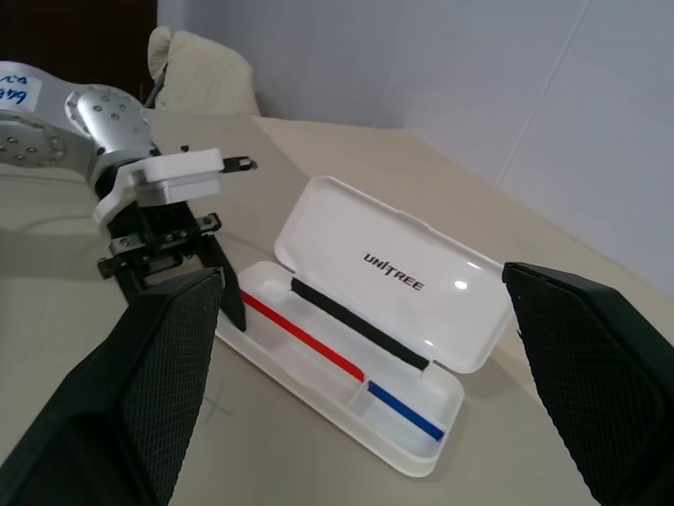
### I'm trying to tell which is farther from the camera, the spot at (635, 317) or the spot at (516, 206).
the spot at (516, 206)

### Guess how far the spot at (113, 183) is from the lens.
0.277 m

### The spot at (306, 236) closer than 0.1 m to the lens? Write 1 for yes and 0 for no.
0

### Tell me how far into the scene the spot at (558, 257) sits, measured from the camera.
0.570 m

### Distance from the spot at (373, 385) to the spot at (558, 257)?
0.406 m

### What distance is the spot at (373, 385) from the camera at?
0.293 m

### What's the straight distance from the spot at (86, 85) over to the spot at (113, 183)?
0.071 m

